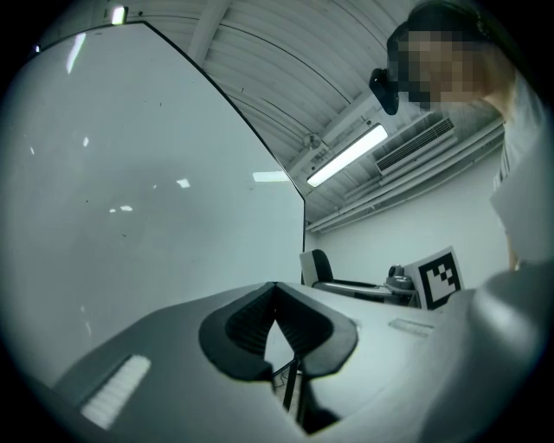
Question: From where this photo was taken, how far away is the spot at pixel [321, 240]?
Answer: 281.7 centimeters

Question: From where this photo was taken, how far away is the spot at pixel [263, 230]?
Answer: 41.0 centimeters

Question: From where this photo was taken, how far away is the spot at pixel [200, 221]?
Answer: 24.0 centimeters

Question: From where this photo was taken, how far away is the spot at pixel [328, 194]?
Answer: 224.8 centimeters

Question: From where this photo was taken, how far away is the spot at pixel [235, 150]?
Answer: 35.3 centimeters

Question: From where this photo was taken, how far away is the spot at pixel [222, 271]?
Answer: 26.4 centimeters

